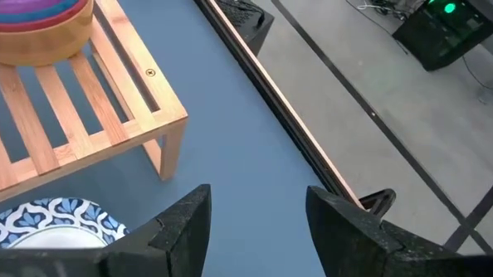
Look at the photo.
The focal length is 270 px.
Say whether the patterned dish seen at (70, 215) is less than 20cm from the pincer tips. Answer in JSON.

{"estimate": false}

